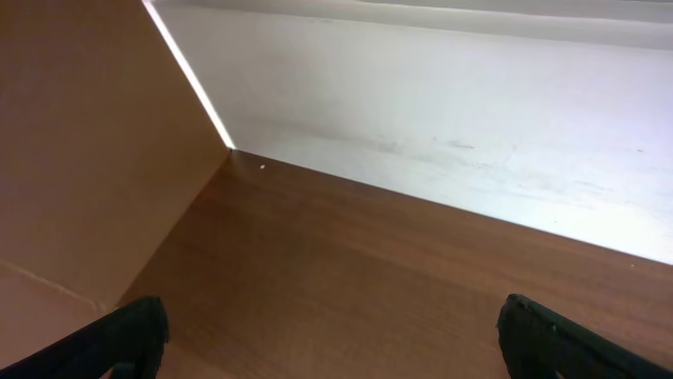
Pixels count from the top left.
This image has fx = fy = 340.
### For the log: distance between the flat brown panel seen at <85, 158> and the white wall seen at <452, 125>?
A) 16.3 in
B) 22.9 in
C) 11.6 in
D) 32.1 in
B)

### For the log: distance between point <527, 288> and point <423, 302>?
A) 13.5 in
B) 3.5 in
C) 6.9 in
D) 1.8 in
C)

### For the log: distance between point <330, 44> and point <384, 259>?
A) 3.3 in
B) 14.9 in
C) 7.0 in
B)

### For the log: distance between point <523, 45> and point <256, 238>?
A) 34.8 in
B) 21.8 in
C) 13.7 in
B)

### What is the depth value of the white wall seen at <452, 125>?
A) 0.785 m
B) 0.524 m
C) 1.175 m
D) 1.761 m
B)

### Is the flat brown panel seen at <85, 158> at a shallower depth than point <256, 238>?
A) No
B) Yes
B)

